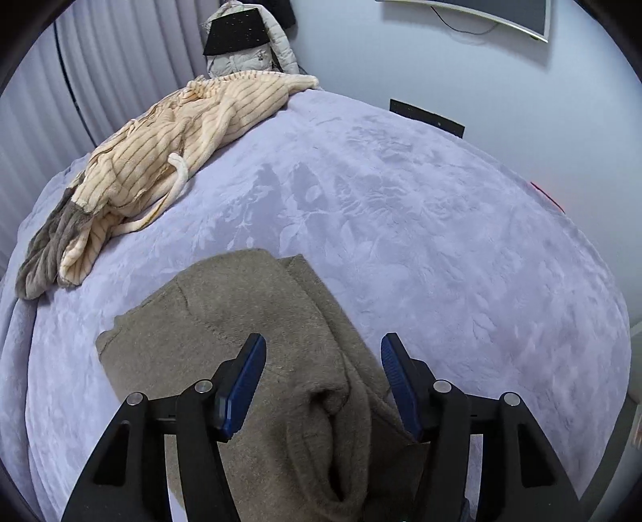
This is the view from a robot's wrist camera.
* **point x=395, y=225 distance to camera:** 25.7cm.
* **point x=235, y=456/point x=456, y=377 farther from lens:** Point x=456, y=377.
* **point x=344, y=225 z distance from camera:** 26.7cm.
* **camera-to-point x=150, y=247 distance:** 27.5cm.
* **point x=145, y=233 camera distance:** 30.1cm.
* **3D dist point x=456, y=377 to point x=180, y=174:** 43.6cm.
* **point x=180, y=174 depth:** 31.5cm.
